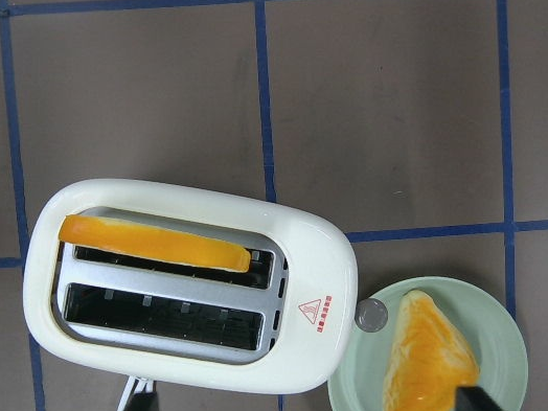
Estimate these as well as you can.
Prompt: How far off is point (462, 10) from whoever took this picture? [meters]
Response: 0.48 metres

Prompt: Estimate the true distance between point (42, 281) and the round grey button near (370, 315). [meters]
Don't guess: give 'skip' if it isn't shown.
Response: 0.22 metres

